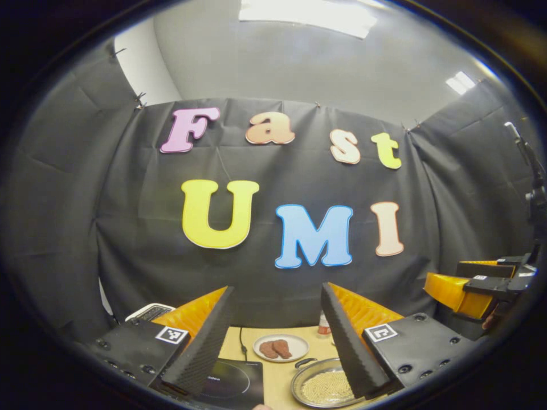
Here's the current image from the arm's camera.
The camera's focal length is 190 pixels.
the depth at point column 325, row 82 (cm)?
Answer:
158.4 cm.
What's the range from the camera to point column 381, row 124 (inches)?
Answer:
39.2 in.
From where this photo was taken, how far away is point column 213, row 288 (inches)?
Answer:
27.5 in.
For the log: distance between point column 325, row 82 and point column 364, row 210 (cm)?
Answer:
181.4 cm.
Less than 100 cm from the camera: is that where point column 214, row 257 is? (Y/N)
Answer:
Y.
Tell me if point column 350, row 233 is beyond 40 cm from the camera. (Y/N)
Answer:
Y.
